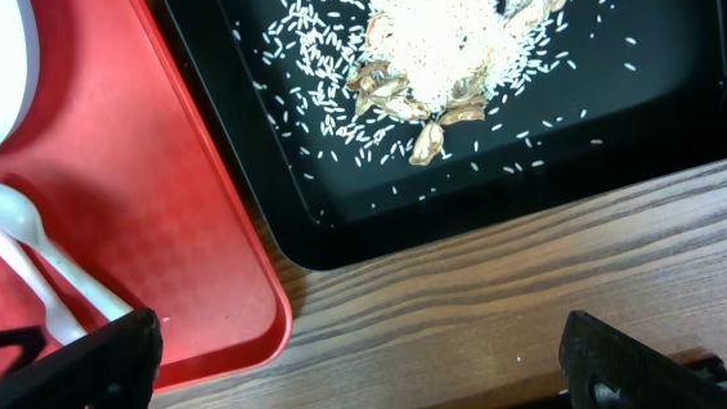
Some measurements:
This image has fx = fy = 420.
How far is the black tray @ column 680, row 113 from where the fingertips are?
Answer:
23.1 cm
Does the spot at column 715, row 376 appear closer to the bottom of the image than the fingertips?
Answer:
yes
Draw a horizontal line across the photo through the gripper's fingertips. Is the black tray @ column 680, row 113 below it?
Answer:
no
